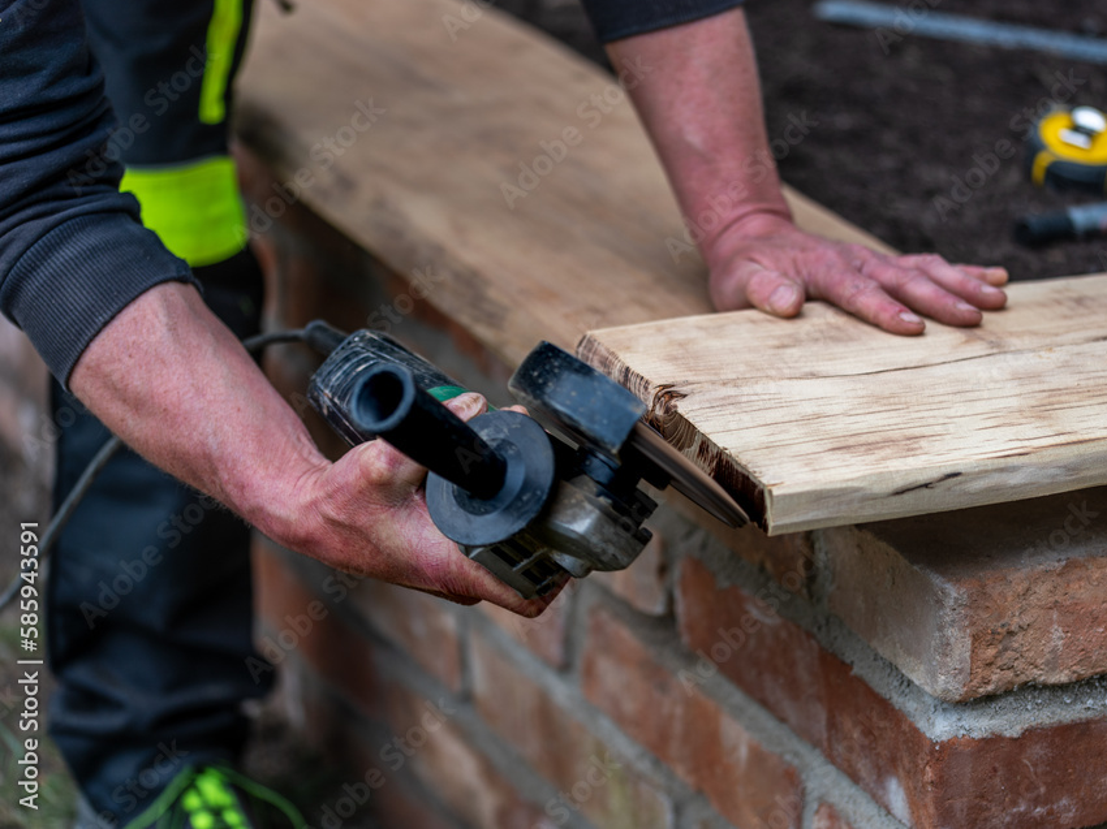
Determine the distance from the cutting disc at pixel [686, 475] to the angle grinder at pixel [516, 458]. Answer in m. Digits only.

0.089

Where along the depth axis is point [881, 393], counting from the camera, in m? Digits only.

1.070

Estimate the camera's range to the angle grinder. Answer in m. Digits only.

0.971

